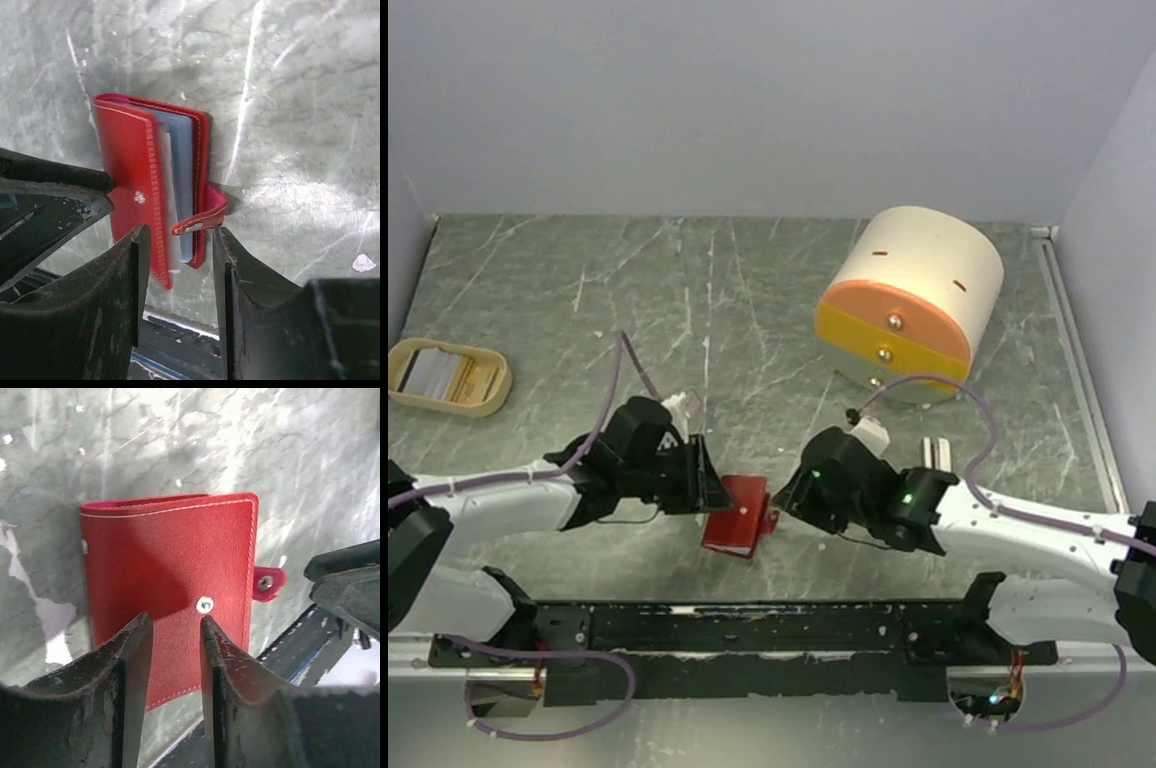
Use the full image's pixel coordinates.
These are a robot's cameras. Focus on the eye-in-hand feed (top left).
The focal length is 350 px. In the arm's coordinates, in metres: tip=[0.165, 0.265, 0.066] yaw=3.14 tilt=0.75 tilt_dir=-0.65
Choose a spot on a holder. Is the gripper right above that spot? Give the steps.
Holder: pixel (130, 154)
Spot straight below the gripper: (247, 190)
Offset right in the image ≈ -0.058 m
Offset up in the image ≈ 0.017 m
Image right, in the arm's axes = (cos(yaw), sin(yaw)) = (cos(3.14), sin(3.14)) = (-1.000, 0.002)
Image up, in the arm's axes = (-sin(yaw), cos(yaw)) = (-0.002, -1.000)
Move = offset right * image right + offset up * image up = -0.058 * (-1.000, 0.002) + 0.017 * (-0.002, -1.000) = (0.058, -0.017) m
Target = tip + move = (0.165, 0.265) + (0.058, -0.017) = (0.223, 0.248) m
Length of the move = sqrt(0.058^2 + (-0.017)^2) = 0.060 m
Lined up (within 0.02 m)? 0.060 >= 0.02, so no
